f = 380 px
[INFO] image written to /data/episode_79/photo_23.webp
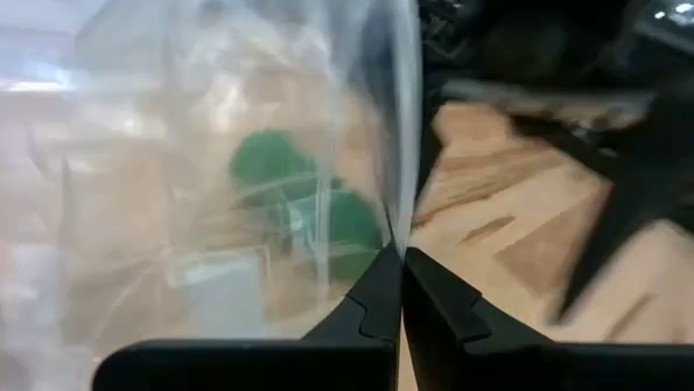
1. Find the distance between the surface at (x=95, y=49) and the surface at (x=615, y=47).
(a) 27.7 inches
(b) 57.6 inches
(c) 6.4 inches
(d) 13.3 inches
d
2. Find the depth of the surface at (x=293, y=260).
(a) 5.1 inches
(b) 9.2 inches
b
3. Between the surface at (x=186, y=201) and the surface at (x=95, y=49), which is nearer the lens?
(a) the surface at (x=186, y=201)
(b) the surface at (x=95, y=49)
a
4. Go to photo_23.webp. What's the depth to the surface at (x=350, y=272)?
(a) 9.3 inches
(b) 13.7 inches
a
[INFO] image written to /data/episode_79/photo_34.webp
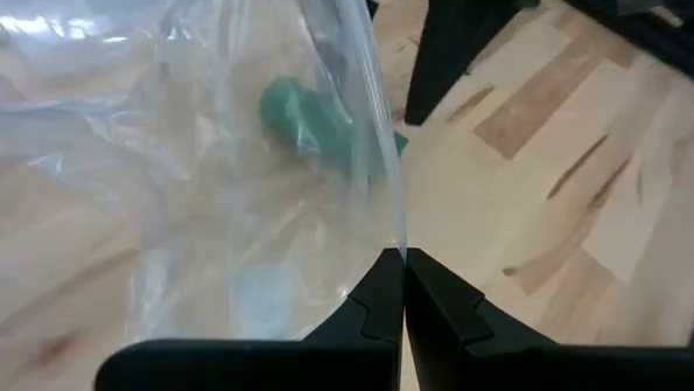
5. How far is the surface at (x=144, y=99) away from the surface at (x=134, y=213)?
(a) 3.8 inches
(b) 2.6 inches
a
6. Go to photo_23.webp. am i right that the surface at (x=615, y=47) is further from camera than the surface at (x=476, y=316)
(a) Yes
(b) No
a
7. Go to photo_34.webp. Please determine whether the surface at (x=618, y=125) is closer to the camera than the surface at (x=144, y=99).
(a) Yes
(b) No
b
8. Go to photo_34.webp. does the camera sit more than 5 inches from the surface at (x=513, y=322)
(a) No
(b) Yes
a
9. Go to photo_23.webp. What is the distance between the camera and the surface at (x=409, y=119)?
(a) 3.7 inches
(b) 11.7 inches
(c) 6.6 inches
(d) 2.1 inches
c
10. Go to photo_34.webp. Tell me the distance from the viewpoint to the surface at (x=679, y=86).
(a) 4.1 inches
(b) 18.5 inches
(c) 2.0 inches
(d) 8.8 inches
b
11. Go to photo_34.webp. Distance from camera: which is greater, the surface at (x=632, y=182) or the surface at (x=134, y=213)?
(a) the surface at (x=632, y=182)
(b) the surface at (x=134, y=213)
a
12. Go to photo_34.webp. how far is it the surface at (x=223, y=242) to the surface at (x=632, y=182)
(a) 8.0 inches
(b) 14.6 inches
b
